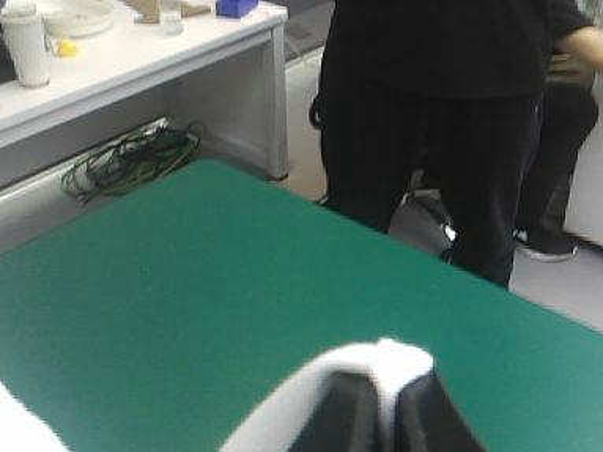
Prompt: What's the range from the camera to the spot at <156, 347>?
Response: 86.9 centimetres.

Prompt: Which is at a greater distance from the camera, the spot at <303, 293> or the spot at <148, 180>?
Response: The spot at <148, 180>.

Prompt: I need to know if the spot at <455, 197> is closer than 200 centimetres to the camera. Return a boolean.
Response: True

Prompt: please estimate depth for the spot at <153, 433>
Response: 76.6 centimetres.

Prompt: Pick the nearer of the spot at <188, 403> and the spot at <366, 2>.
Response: The spot at <188, 403>.

